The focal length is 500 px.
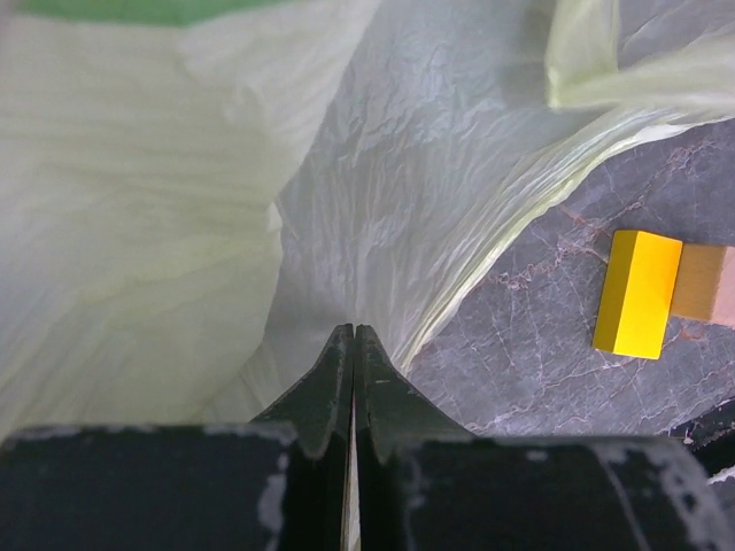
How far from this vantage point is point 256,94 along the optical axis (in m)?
0.147

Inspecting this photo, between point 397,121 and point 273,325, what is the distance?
0.079 meters

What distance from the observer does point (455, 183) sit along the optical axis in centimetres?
17.2

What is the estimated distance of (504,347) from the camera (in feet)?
0.638

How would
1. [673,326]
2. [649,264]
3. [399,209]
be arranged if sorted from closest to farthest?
1. [399,209]
2. [649,264]
3. [673,326]

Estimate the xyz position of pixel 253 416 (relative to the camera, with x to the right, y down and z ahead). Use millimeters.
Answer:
(-37, 46, 160)

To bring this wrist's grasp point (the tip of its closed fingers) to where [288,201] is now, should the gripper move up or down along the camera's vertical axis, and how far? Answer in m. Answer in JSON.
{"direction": "up", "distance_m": 0.042}

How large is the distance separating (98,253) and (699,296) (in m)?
0.215

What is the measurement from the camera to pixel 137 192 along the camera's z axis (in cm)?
14.3

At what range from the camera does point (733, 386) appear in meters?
0.239

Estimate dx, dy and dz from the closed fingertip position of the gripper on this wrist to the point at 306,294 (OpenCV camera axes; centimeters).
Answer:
(-1.6, -1.3, 1.3)

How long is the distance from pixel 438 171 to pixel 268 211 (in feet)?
0.194

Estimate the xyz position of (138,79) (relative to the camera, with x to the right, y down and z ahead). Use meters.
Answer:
(-0.064, -0.055, 0.138)

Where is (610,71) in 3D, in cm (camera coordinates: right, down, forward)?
(8.6, -7.3, 17.7)

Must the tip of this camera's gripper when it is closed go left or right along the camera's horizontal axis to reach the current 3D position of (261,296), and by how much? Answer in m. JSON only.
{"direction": "left", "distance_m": 0.030}

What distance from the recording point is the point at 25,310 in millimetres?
139

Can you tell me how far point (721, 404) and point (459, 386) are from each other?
0.144m

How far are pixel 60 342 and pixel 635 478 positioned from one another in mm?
154

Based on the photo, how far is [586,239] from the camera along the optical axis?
20.3 cm

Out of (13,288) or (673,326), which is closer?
(13,288)

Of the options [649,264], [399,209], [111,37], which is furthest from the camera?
[649,264]

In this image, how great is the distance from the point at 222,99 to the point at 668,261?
180mm

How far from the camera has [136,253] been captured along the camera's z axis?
0.146m

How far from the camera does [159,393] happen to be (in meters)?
0.153

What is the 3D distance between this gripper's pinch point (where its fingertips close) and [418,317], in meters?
0.034

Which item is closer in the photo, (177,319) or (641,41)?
(177,319)

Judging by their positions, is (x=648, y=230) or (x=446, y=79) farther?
(x=648, y=230)
